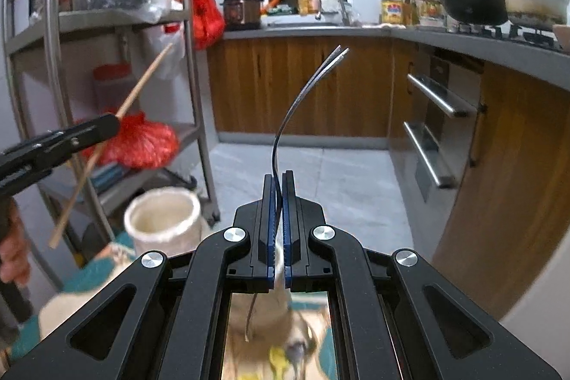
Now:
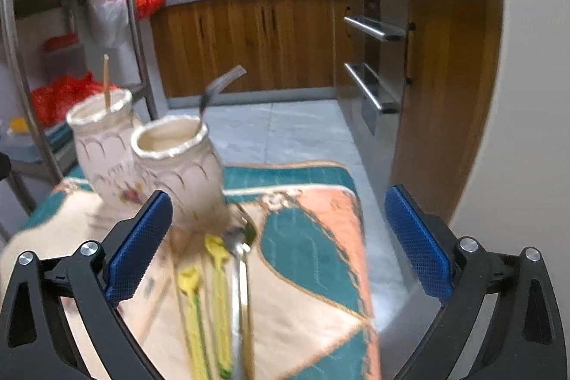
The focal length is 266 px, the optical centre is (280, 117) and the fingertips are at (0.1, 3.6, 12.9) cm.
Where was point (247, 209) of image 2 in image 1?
[309, 319]
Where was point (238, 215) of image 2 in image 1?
[300, 325]
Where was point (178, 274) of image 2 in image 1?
[239, 377]
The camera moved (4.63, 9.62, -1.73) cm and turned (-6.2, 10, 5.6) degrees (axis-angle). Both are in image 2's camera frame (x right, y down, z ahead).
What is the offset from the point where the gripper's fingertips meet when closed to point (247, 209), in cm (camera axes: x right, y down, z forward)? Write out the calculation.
Match in image 1: (309, 319)
Lens distortion: too large to triangulate
Depth by eye ≈ 28.0 cm
Right of the camera ≈ -3.6 cm
Down from the camera ≈ 10.2 cm
Offset = (right, down, depth) - fingertips = (-3.6, 10.2, 28.0) - (0.1, 3.6, 12.9) = (-3.7, 6.6, 15.1) cm
Between the fingers? no
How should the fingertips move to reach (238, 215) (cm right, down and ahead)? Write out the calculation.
Match in image 1: (300, 325)
Lens distortion: too large to triangulate
Depth by eye ≈ 27.2 cm
Right of the camera ≈ -4.6 cm
Down from the camera ≈ 10.7 cm
Offset = (right, down, depth) - fingertips = (-4.6, 10.7, 27.2) - (0.1, 3.6, 12.9) = (-4.7, 7.1, 14.3) cm
Between the fingers? no
